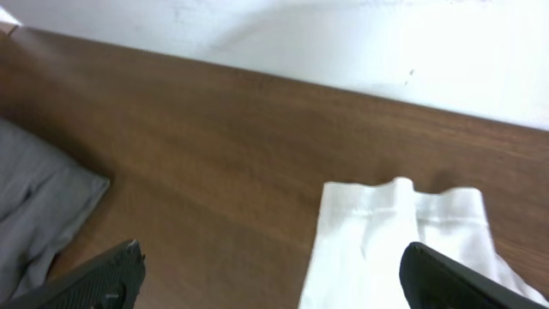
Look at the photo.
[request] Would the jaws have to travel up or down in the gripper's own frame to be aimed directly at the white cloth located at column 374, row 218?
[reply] down
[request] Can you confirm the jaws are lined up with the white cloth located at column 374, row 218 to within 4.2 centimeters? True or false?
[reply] false
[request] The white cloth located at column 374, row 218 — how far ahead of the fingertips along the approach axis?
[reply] 7.9 centimeters
